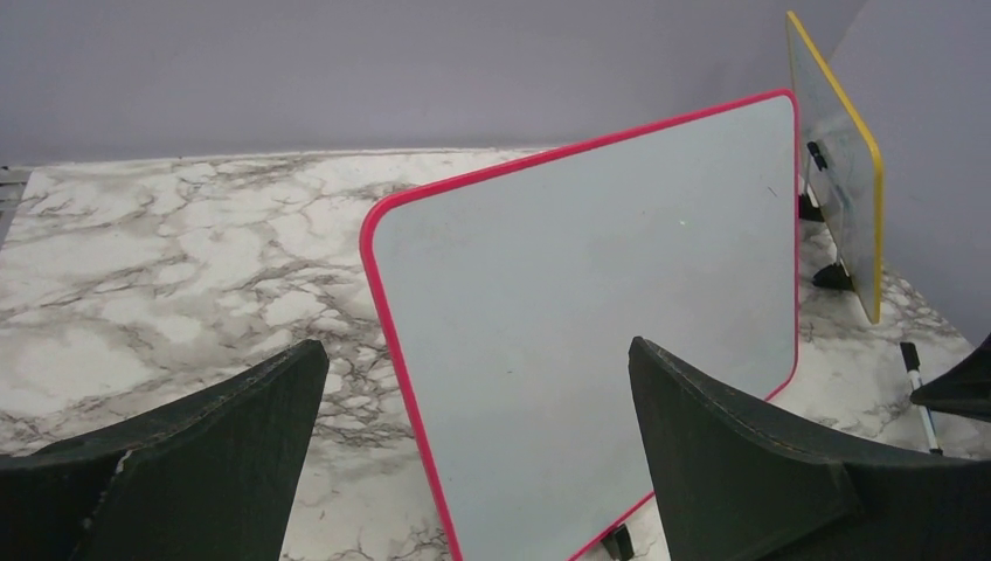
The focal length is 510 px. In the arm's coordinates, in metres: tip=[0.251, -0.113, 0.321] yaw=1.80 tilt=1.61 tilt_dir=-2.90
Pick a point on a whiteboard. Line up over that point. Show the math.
Whiteboard: pixel (614, 239)
Where the gripper would land: below the image
Gap right in the image ≈ 0.106 m
Gap up in the image ≈ 0.171 m
Image right, in the arm's axes = (cos(yaw), sin(yaw)) = (cos(1.80), sin(1.80)) = (-0.227, 0.974)
Image up, in the arm's axes = (-sin(yaw), cos(yaw)) = (-0.974, -0.227)
Move = gap right × image right + gap up × image up = 0.106 × (-0.227, 0.974) + 0.171 × (-0.974, -0.227) = (-0.191, 0.064) m
New position = tip + move = (0.251, -0.113) + (-0.191, 0.064) = (0.060, -0.049) m
Length of the move = √((-0.191)² + 0.064²) = 0.201 m
Lined up before the move (within 0.02 m)? 0.201 ≥ 0.02, so no
